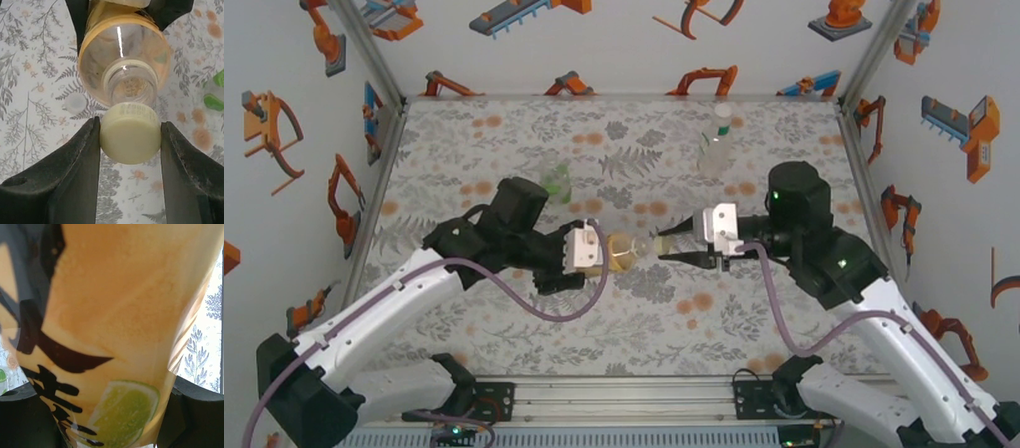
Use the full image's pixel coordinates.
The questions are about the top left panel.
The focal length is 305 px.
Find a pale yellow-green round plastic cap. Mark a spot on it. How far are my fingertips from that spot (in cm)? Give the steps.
Where the fingertips would meet: at (131, 128), depth ≈ 14.9 cm
Pale yellow-green round plastic cap: at (129, 134), depth ≈ 14.0 cm
Ahead = object depth - fingertip depth = 14.0 - 14.9 = -0.9 cm
Right of the fingertips ≈ -0.1 cm
Down from the fingertips ≈ 0.1 cm
Total distance = √(ahead² + right² + down²) = √((-0.9)² + (-0.1)² + 0.1²) = 0.9 cm
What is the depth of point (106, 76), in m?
0.174
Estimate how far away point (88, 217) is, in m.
0.106
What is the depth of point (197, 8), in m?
0.685
